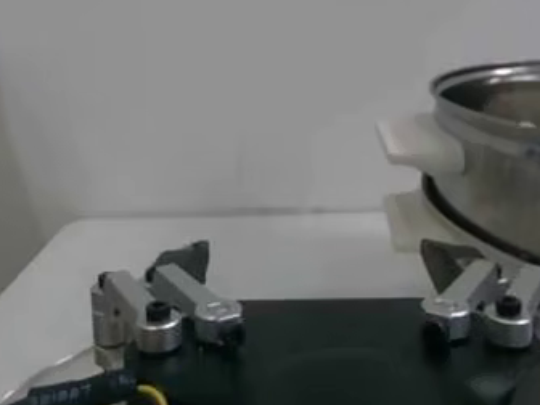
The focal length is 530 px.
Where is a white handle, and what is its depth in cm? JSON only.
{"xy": [421, 148], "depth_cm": 32.2}
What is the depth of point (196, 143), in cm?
67.8
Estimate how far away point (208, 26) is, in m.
0.642
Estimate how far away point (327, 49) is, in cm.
64.6
